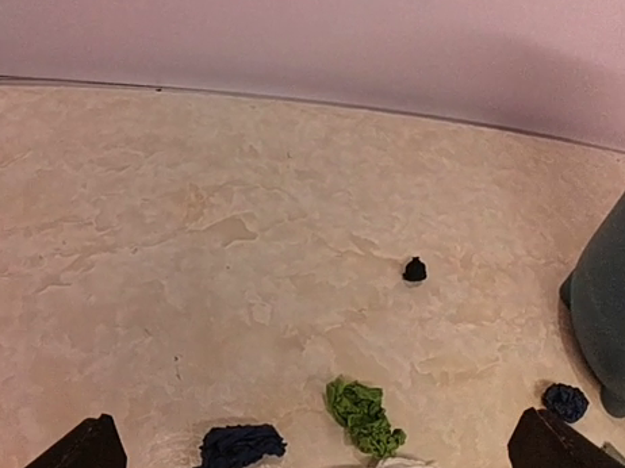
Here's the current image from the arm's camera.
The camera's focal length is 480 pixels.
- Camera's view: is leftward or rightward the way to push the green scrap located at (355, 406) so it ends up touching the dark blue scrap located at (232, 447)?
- Leftward.
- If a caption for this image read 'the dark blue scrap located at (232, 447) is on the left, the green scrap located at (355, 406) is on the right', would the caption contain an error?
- No.
